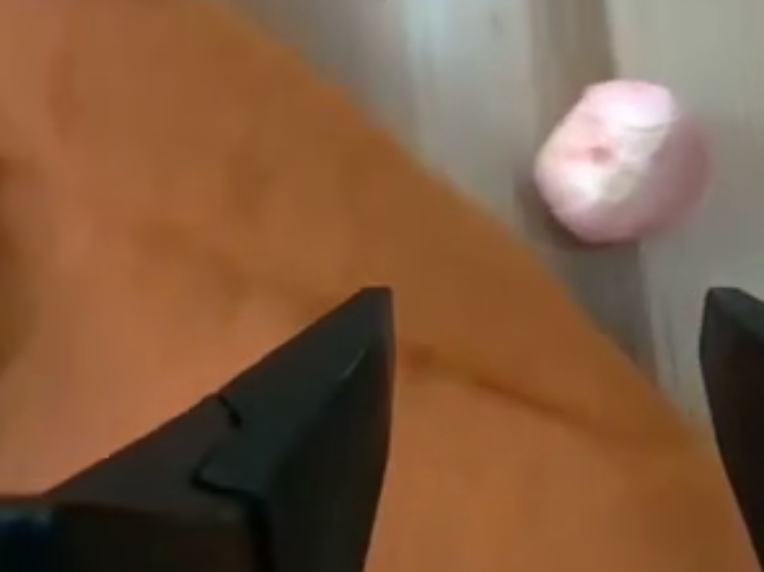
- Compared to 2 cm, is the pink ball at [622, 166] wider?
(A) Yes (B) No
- (A) Yes
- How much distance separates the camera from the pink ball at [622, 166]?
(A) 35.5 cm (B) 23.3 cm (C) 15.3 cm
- (C) 15.3 cm
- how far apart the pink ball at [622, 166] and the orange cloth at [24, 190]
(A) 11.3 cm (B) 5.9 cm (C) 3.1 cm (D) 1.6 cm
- (A) 11.3 cm
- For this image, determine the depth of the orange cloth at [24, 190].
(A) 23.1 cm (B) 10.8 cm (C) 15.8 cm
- (C) 15.8 cm
